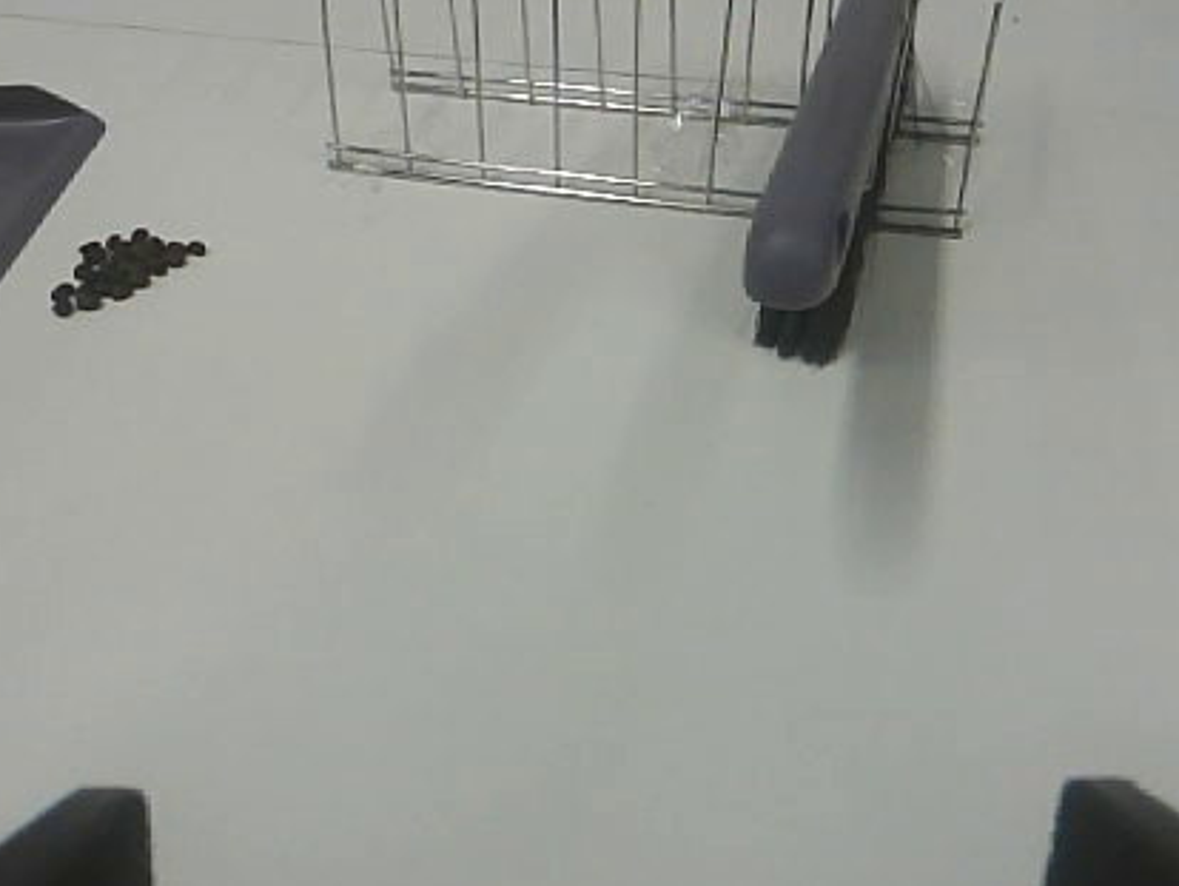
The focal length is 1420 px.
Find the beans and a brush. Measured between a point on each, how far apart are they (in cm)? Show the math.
Beans: at (126, 272), depth ≈ 61.3 cm
Brush: at (835, 149), depth ≈ 47.7 cm
Offset across the image ≈ 28.2 cm
Depth offset = 61.3 - 47.7 = 13.6 cm
Straight-line distance = √(offset across the image² + depth offset²) = √(28.2² + 13.6²) = 31.3 cm
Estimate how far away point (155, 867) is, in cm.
40.9
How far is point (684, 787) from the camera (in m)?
0.429
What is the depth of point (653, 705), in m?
0.450
